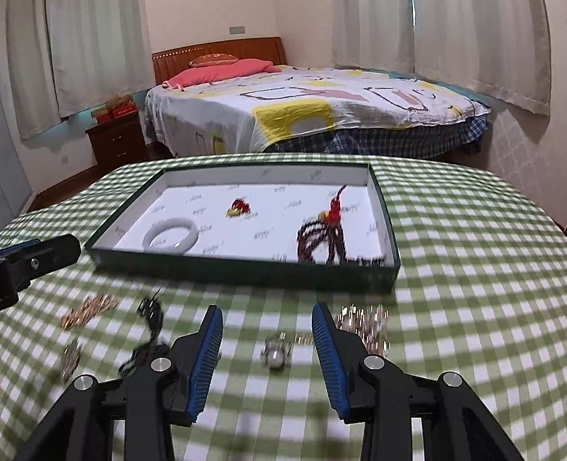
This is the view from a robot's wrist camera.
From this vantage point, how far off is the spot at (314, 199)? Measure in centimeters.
35.8 centimeters
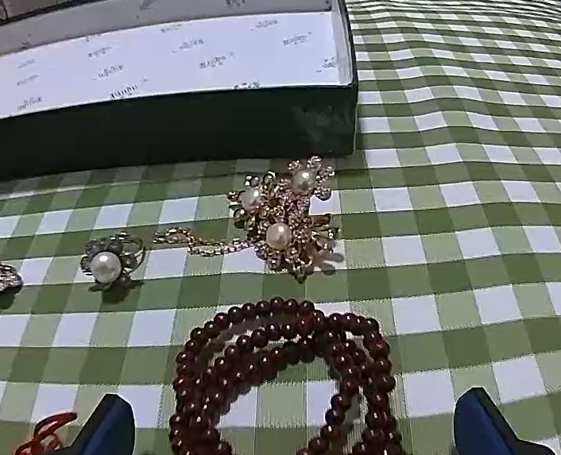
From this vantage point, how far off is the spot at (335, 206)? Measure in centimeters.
19.2 centimeters
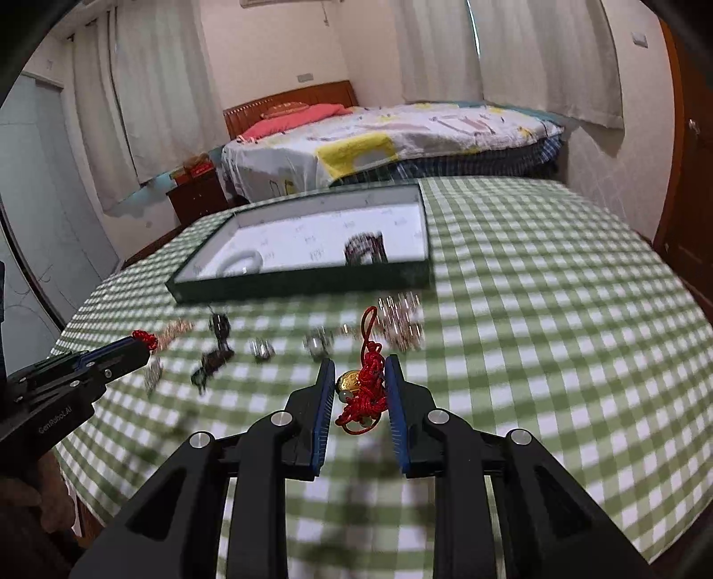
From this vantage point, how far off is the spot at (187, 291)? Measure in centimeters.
29.6 centimeters
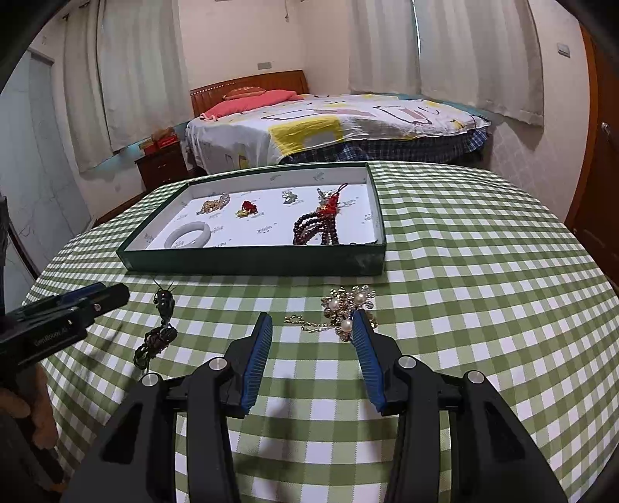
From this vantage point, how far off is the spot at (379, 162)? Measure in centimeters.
48.3 centimeters
